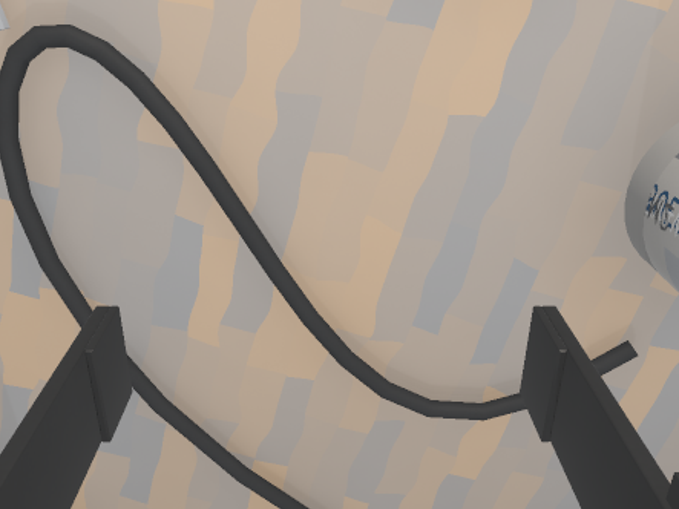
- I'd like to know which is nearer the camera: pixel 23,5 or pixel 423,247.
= pixel 23,5
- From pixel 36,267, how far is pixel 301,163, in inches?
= 4.0
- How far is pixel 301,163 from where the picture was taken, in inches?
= 8.5
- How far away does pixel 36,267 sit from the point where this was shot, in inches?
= 9.0
